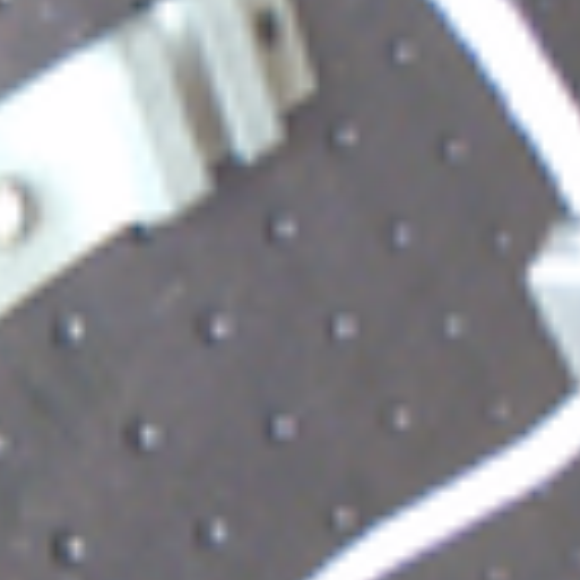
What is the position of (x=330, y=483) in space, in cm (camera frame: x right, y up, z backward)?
(1.0, -3.6, -26.9)

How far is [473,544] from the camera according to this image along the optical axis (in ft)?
0.964

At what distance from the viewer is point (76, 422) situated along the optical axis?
234 mm

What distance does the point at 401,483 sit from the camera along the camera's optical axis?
0.281 metres

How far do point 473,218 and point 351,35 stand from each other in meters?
0.053

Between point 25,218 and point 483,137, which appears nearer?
point 25,218

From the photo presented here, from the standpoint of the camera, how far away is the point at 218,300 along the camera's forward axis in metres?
0.252

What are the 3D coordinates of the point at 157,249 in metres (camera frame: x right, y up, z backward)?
(-0.030, 0.007, -0.244)

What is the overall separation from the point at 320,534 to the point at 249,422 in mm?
30

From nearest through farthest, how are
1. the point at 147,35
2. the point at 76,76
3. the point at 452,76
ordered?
the point at 147,35 < the point at 76,76 < the point at 452,76

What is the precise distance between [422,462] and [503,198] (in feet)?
0.200

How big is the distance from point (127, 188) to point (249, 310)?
1.75 inches

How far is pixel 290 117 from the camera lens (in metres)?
0.263

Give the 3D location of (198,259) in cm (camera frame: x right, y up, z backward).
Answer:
(-2.1, 0.5, -25.0)

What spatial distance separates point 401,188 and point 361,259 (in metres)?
0.019

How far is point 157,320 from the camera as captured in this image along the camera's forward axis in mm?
244

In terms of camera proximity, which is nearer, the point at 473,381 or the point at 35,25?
the point at 35,25

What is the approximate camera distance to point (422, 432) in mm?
284

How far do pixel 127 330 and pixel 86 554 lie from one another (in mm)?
39

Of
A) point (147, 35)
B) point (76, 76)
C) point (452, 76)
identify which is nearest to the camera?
point (147, 35)

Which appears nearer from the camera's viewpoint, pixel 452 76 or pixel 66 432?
pixel 66 432

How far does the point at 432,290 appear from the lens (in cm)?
28.6

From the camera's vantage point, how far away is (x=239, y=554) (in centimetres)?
25.5
